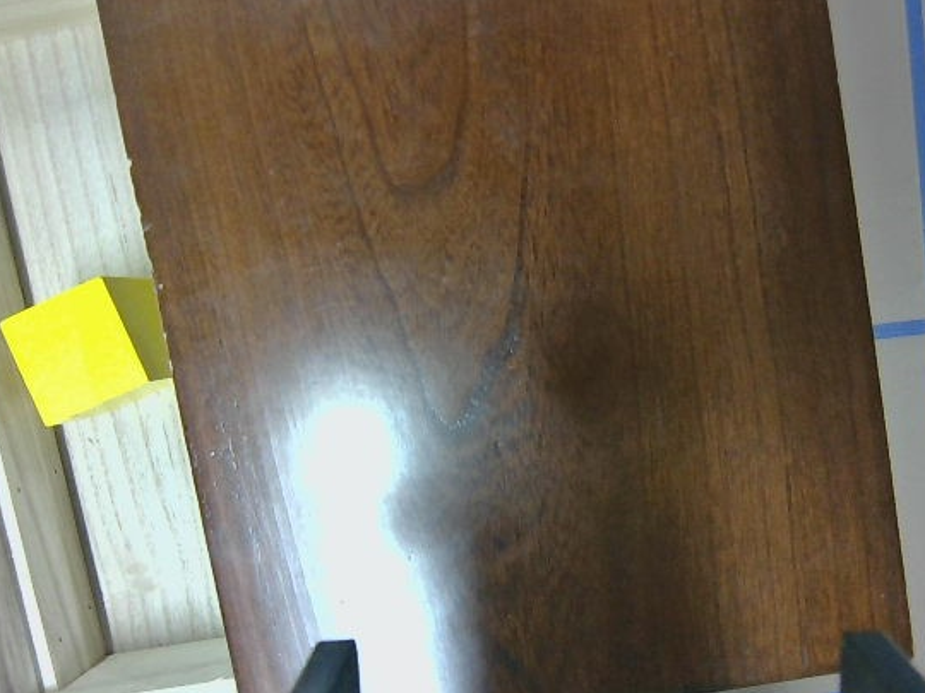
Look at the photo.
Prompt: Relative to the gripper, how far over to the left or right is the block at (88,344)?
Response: 0.211 meters left

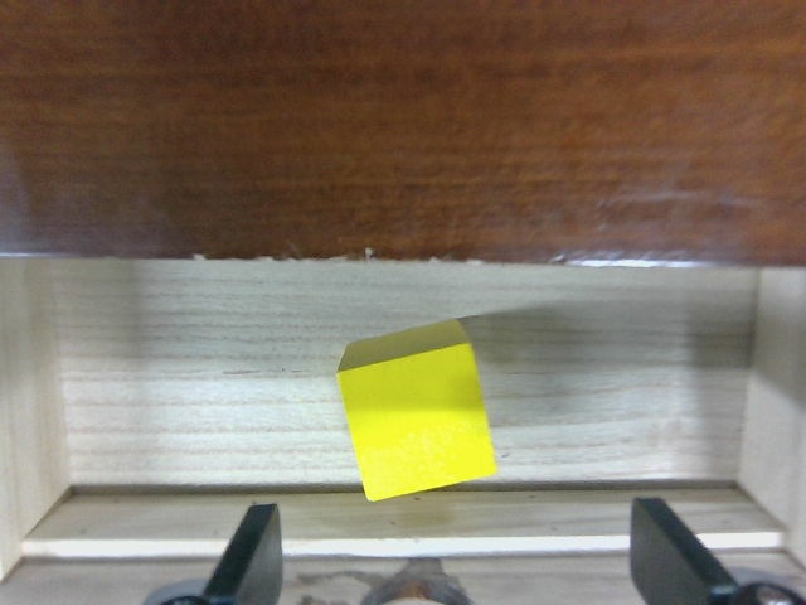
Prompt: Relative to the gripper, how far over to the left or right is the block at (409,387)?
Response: 0.011 meters left

